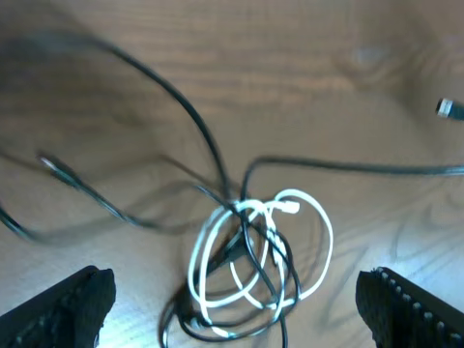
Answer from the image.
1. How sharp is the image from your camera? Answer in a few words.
Soft and somewhat blurry.
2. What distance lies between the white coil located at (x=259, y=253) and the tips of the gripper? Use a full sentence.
The distance separating the white coil located at (x=259, y=253) from the fingertips is 19.3 centimetres.
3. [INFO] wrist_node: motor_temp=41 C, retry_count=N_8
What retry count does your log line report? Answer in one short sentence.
The retry count is N_8.
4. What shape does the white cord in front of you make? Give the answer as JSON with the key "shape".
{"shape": "loops"}
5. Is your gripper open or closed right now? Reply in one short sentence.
My gripper is open.
